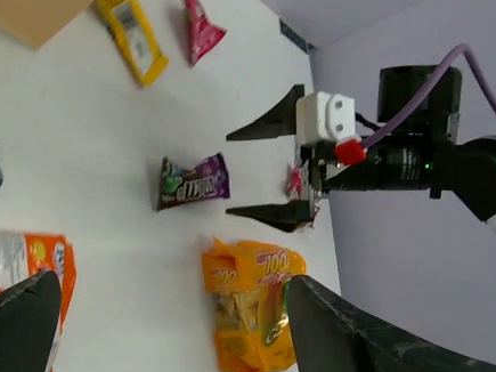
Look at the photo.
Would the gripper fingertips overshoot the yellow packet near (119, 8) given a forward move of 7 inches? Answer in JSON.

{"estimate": false}

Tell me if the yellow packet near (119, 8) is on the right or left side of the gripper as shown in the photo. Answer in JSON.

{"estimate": "left"}

